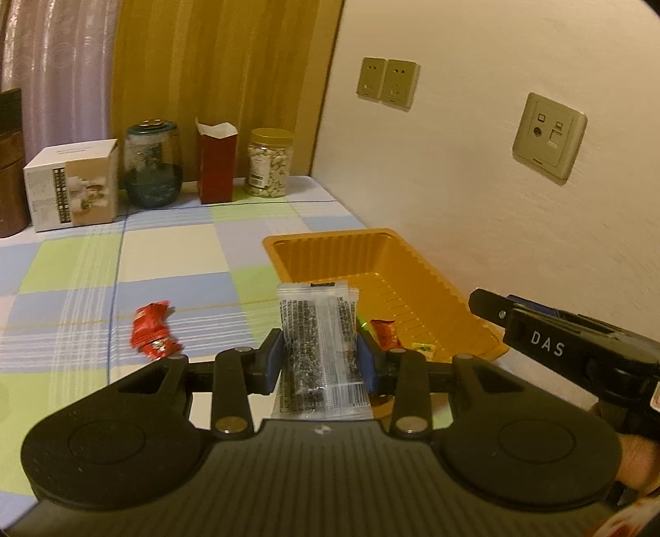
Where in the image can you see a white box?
(72, 186)

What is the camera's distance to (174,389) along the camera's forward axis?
73 millimetres

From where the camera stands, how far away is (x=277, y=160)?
2.041 ft

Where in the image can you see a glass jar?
[152,165]

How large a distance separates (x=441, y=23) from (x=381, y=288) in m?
0.450

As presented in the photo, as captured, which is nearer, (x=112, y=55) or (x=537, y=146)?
(x=537, y=146)

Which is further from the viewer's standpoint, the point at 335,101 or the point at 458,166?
the point at 335,101

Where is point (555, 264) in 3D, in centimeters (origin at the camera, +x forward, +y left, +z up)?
(29.4, -28.1, -0.4)

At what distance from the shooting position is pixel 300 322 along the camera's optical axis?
0.157 m

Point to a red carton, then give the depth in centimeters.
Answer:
[216, 165], 55.5 centimeters

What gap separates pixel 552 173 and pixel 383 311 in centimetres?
29.0

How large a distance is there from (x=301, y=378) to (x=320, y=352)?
16mm

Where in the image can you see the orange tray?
(416,264)

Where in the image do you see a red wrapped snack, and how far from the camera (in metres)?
[152, 330], 0.297 metres

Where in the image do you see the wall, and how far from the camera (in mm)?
[495,173], 355 mm

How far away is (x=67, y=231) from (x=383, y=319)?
0.578 m

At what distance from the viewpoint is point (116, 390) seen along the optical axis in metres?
0.064

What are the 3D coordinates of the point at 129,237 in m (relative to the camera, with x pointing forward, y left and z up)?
(0.461, 0.334, 0.042)

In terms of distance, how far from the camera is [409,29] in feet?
1.388

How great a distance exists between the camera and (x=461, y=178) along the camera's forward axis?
0.408m

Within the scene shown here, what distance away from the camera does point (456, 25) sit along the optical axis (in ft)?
1.112

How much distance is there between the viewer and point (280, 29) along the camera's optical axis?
1.810ft

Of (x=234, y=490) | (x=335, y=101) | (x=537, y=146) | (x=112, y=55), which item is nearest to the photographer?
(x=234, y=490)
